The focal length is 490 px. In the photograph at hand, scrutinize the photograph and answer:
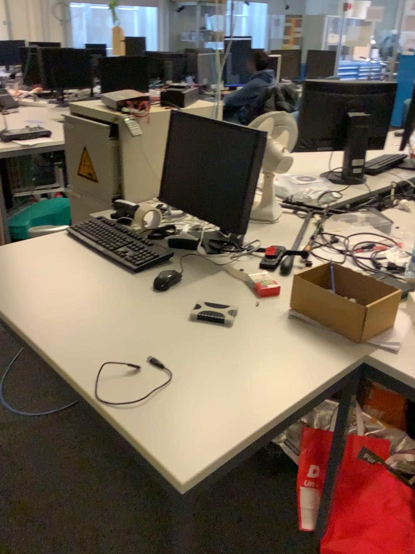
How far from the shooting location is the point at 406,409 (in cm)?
175

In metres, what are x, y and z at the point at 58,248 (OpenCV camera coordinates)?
(-0.52, -0.10, 1.73)

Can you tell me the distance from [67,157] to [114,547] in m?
1.57

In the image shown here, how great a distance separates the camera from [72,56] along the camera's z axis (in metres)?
4.59

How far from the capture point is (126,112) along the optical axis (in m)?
2.13

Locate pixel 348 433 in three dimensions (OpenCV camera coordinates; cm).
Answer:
(52, 57, 182)

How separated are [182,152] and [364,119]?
124 centimetres

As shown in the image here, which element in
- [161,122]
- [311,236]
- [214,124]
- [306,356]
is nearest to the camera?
[306,356]

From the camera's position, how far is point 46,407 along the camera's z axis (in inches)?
80.9

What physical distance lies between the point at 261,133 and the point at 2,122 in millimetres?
2049

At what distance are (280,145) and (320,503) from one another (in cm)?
132

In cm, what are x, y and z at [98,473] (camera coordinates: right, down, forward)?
(-39, 70, 178)

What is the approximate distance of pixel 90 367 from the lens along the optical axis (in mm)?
1143

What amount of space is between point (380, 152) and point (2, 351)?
2.45 metres

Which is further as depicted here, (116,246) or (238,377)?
(116,246)

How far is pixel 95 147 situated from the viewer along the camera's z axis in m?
2.11

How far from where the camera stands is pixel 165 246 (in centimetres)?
176

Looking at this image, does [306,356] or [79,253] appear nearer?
[306,356]

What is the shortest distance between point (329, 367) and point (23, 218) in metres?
2.84

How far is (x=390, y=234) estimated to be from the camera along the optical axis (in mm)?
1962

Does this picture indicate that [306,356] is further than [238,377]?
Yes

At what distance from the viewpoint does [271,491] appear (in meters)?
1.72

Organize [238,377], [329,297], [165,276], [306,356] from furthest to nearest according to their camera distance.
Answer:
1. [165,276]
2. [329,297]
3. [306,356]
4. [238,377]
